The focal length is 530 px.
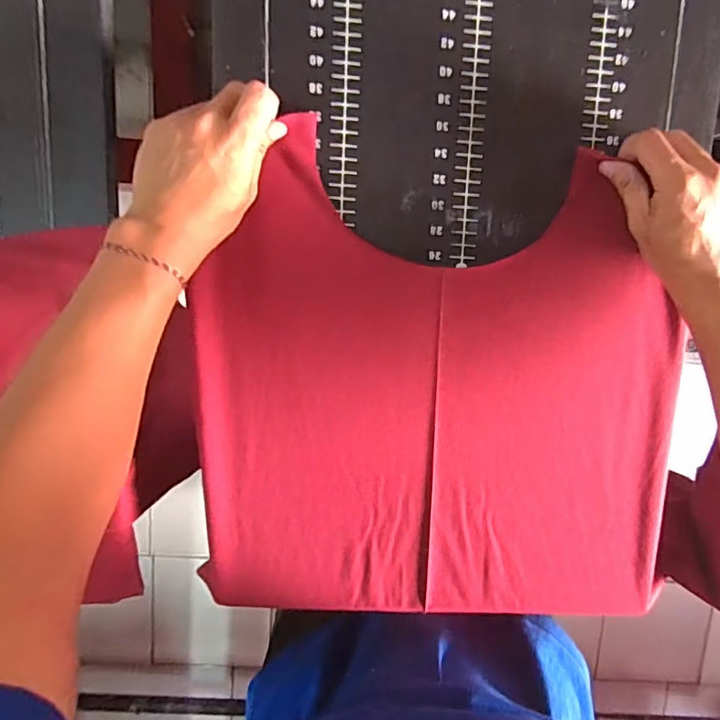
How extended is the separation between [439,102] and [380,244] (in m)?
0.118

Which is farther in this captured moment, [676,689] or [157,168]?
[676,689]

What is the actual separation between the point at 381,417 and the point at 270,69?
0.931 ft

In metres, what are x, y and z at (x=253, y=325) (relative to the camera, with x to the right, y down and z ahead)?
(-0.079, -0.026, 0.444)

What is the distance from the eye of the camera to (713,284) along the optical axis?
0.361 m

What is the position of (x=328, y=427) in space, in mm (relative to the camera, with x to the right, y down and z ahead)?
(-21, 58, 454)

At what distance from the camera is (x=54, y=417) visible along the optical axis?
1.026 feet

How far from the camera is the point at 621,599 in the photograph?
467 millimetres

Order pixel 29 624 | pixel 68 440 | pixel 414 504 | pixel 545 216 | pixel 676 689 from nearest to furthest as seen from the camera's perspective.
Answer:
pixel 29 624
pixel 68 440
pixel 545 216
pixel 414 504
pixel 676 689

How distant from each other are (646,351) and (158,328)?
0.384 m

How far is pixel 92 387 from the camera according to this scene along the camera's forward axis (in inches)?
13.12

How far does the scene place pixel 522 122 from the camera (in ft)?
1.354

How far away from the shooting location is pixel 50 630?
28.7 cm

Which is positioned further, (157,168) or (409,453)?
(409,453)

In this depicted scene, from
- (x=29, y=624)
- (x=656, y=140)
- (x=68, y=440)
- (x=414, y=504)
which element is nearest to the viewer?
(x=29, y=624)

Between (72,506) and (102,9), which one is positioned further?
(102,9)

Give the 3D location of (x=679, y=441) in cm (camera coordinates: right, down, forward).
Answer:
(36.4, 9.4, 55.0)

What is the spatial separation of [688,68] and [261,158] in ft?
1.129

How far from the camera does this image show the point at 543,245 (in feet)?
1.385

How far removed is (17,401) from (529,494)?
372mm

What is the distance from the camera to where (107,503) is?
1.116 ft

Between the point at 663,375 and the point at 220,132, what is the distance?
39.6cm

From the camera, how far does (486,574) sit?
0.466 meters
